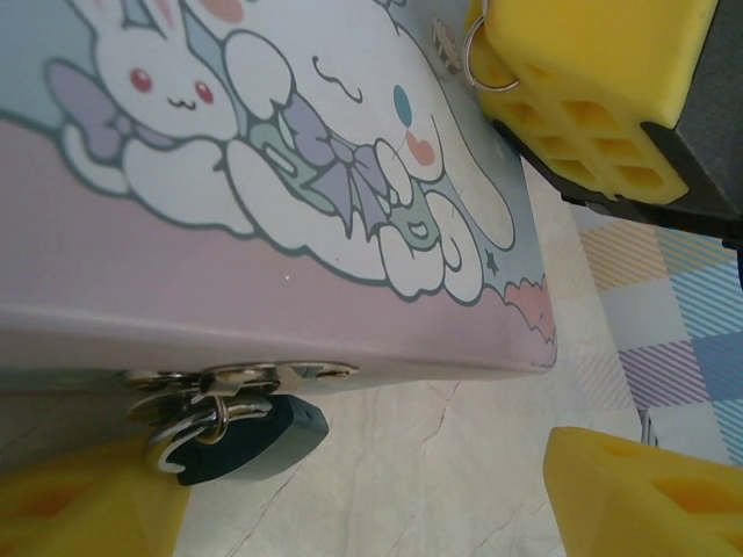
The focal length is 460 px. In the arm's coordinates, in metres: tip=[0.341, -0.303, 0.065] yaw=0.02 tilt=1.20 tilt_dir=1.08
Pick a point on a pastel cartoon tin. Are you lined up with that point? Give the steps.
Pastel cartoon tin: at (290, 174)
Where the gripper would land if lowered vertically: (229, 468)
Offset right in the image ≈ -0.051 m (measured in the arm's xy plane; from this camera angle, the point appears right of the landing spot)
Offset up in the image ≈ 0.022 m
Image right, in the arm's axes = (cos(yaw), sin(yaw)) = (cos(0.02), sin(0.02)) = (1.000, 0.020)
Image up, in the arm's axes = (-sin(yaw), cos(yaw)) = (-0.020, 1.000)
Move = offset right · image right + offset up · image up = -0.051 · (1.000, 0.020) + 0.022 · (-0.020, 1.000) = (-0.051, 0.021) m
New position = tip + move = (0.341, -0.303) + (-0.051, 0.021) = (0.290, -0.282) m
Distance to move = √((-0.051)² + 0.021²) = 0.055 m
Lined up (within 0.02 m)? 0.055 ≥ 0.02, so no
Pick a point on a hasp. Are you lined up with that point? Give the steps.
Hasp: at (232, 377)
Where the gripper would land if lowered vertically: (229, 468)
Offset right in the image ≈ -0.045 m
Offset up in the image ≈ 0.003 m
Image right, in the arm's axes = (cos(yaw), sin(yaw)) = (cos(0.02), sin(0.02)) = (1.000, 0.020)
Image up, in the arm's axes = (-sin(yaw), cos(yaw)) = (-0.020, 1.000)
Move = offset right · image right + offset up · image up = -0.045 · (1.000, 0.020) + 0.003 · (-0.020, 1.000) = (-0.045, 0.002) m
New position = tip + move = (0.341, -0.303) + (-0.045, 0.002) = (0.296, -0.301) m
Distance to move = √((-0.045)² + 0.002²) = 0.045 m
Lined up (within 0.02 m)? 0.045 ≥ 0.02, so no
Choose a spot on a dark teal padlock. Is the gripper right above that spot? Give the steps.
Dark teal padlock: at (250, 439)
Where the gripper would land if lowered vertically: (229, 468)
Offset right in the image ≈ -0.027 m (measured in the arm's xy plane; from this camera angle, the point appears right of the landing spot)
Offset up in the image ≈ 0.000 m
Image right, in the arm's axes = (cos(yaw), sin(yaw)) = (cos(0.02), sin(0.02)) = (1.000, 0.020)
Image up, in the arm's axes = (-sin(yaw), cos(yaw)) = (-0.020, 1.000)
Move = offset right · image right + offset up · image up = -0.027 · (1.000, 0.020) + 0.000 · (-0.020, 1.000) = (-0.027, -0.001) m
New position = tip + move = (0.341, -0.303) + (-0.027, -0.001) = (0.314, -0.304) m
Distance to move = √((-0.027)² + (-0.001)²) = 0.027 m
Lined up (within 0.02 m)? 0.027 ≥ 0.02, so no
